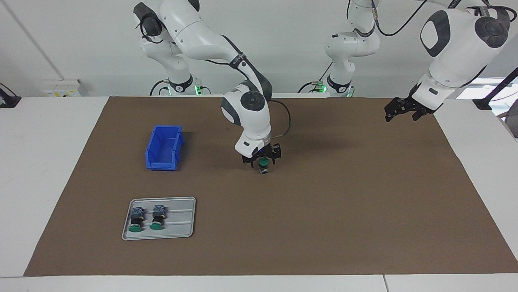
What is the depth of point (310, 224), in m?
0.879
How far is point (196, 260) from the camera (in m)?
0.803
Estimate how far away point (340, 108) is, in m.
1.203
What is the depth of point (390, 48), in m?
1.763
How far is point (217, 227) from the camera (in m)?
0.867
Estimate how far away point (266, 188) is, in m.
0.957
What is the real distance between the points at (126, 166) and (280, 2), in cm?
123.6
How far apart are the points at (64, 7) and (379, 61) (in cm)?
207.1
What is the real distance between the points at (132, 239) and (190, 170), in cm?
30.4
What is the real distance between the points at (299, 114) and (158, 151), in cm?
65.4
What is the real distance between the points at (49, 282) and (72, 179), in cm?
35.9
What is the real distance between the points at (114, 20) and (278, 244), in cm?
160.2
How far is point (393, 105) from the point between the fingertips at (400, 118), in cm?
10.8
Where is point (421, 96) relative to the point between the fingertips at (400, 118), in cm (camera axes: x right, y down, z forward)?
-6.0, -3.3, -19.9
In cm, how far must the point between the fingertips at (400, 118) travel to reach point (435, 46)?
27.1
